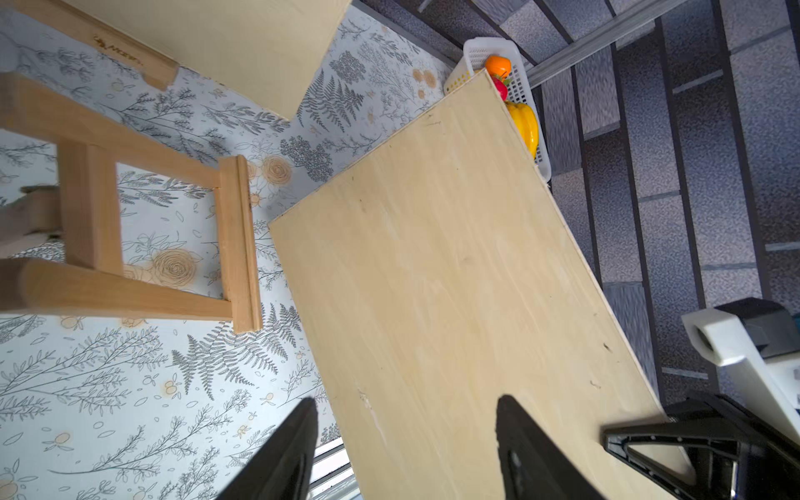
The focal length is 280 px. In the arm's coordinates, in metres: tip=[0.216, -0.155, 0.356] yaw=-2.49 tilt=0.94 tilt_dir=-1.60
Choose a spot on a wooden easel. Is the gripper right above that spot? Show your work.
Wooden easel: at (81, 287)
Going straight down, the gripper lands at: (225, 338)
Gap right in the image ≈ -0.095 m
Gap up in the image ≈ 0.041 m
Image right, in the arm's axes = (cos(yaw), sin(yaw)) = (cos(-2.49), sin(-2.49)) = (-0.795, -0.606)
Image up, in the arm's axes = (-sin(yaw), cos(yaw)) = (0.606, -0.795)
Move = gap right · image right + gap up · image up = -0.095 · (-0.795, -0.606) + 0.041 · (0.606, -0.795) = (0.100, 0.025) m
Goal = tip + move = (0.216, -0.155) + (0.100, 0.025) = (0.316, -0.130) m
Distance to move = √(0.100² + 0.025²) = 0.103 m
Lined up (within 0.02 m)? 0.103 ≥ 0.02, so no
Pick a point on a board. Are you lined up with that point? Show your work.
Board: at (451, 303)
Going straight down, the gripper lands at: (225, 338)
Gap right in the image ≈ 0.149 m
Gap up in the image ≈ 0.037 m
Image right, in the arm's axes = (cos(yaw), sin(yaw)) = (cos(-2.49), sin(-2.49)) = (-0.795, -0.606)
Image up, in the arm's axes = (-sin(yaw), cos(yaw)) = (0.606, -0.795)
Move = gap right · image right + gap up · image up = 0.149 · (-0.795, -0.606) + 0.037 · (0.606, -0.795) = (-0.096, -0.120) m
Goal = tip + move = (0.216, -0.155) + (-0.096, -0.120) = (0.120, -0.275) m
Distance to move = √((-0.096)² + (-0.120)²) = 0.154 m
Lined up (within 0.02 m)? 0.154 ≥ 0.02, so no
